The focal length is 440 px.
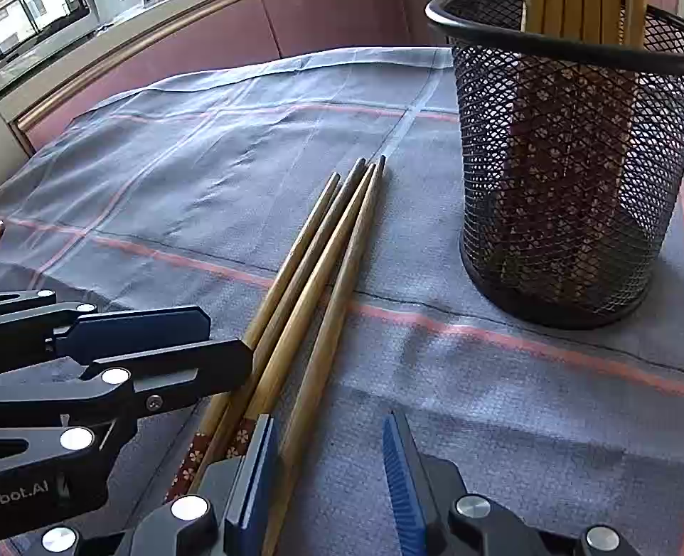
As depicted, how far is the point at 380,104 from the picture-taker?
0.888 ft

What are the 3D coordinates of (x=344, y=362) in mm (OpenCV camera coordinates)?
(1, 28, 144)

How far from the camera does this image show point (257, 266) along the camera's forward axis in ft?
0.614

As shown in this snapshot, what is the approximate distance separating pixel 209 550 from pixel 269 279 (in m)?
0.125

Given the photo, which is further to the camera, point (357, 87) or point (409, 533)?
point (357, 87)

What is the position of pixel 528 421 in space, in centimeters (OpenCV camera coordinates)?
(5.4, 4.0, 11.3)

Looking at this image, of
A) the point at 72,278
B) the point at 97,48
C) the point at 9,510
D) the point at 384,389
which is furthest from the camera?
the point at 97,48

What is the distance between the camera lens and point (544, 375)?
0.123 meters

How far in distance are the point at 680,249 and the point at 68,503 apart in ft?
0.727

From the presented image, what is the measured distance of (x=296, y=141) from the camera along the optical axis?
0.845 feet

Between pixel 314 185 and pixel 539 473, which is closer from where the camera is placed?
pixel 539 473

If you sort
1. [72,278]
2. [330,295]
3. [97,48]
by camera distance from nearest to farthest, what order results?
[330,295], [72,278], [97,48]

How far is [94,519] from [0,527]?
0.071m

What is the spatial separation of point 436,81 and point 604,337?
0.220 meters

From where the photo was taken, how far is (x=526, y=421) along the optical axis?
11.3 cm

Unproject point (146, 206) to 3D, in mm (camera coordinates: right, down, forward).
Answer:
(-120, -46, 249)

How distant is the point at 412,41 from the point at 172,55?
5.207 ft

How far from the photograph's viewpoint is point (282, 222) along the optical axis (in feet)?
0.675

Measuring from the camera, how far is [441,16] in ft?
0.321

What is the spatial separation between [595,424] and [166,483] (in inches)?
5.37

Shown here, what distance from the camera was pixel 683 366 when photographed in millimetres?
109

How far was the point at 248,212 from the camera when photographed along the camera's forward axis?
21.7 centimetres

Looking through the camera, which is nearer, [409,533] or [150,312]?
[409,533]
